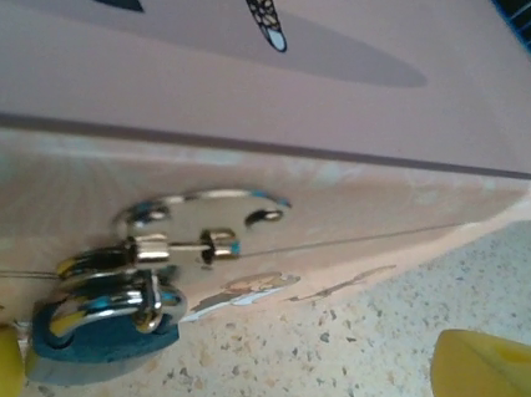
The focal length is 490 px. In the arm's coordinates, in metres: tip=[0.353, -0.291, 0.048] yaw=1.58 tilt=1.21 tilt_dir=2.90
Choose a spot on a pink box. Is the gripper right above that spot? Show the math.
Pink box: pixel (192, 40)
Going straight down, the gripper lands at: (141, 393)
Error right in the picture: about -0.032 m, after correcting for the viewing angle (in raw pixels, the point is right of the landing spot)
Error up in the picture: about 0.027 m
Picture right, in the arm's axes = (cos(yaw), sin(yaw)) = (cos(1.58), sin(1.58)) = (-0.009, 1.000)
Picture up, in the arm's axes = (-sin(yaw), cos(yaw)) = (-1.000, -0.009)
Move = error right * picture right + error up * picture up = -0.032 * (-0.009, 1.000) + 0.027 * (-1.000, -0.009) = (-0.027, -0.032) m
New position = tip + move = (0.353, -0.291) + (-0.027, -0.032) = (0.326, -0.323) m
Distance to move = sqrt((-0.027)^2 + (-0.032)^2) = 0.042 m
Lined up (within 0.02 m)? 0.042 >= 0.02, so no
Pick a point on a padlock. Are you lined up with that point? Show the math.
Padlock: pixel (99, 332)
Going straight down, the gripper lands at: (141, 393)
Error right in the picture: about -0.026 m
Error up in the picture: about -0.002 m
Picture right, in the arm's axes = (cos(yaw), sin(yaw)) = (cos(1.58), sin(1.58)) = (-0.009, 1.000)
Picture up, in the arm's axes = (-sin(yaw), cos(yaw)) = (-1.000, -0.009)
Move = error right * picture right + error up * picture up = -0.026 * (-0.009, 1.000) + (-0.002) * (-1.000, -0.009) = (0.002, -0.026) m
New position = tip + move = (0.353, -0.291) + (0.002, -0.026) = (0.355, -0.317) m
Distance to move = sqrt(0.002^2 + (-0.026)^2) = 0.026 m
Lined up (within 0.02 m)? 0.026 >= 0.02, so no
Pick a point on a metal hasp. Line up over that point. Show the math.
Metal hasp: pixel (192, 239)
Going straight down, the gripper lands at: (141, 393)
Error right in the picture: about -0.021 m, after correcting for the viewing angle (in raw pixels, the point is right of the landing spot)
Error up in the picture: about 0.007 m
Picture right, in the arm's axes = (cos(yaw), sin(yaw)) = (cos(1.58), sin(1.58)) = (-0.009, 1.000)
Picture up, in the arm's axes = (-sin(yaw), cos(yaw)) = (-1.000, -0.009)
Move = error right * picture right + error up * picture up = -0.021 * (-0.009, 1.000) + 0.007 * (-1.000, -0.009) = (-0.007, -0.021) m
New position = tip + move = (0.353, -0.291) + (-0.007, -0.021) = (0.346, -0.312) m
Distance to move = sqrt((-0.007)^2 + (-0.021)^2) = 0.022 m
Lined up already (within 0.02 m)? 0.022 >= 0.02, so no
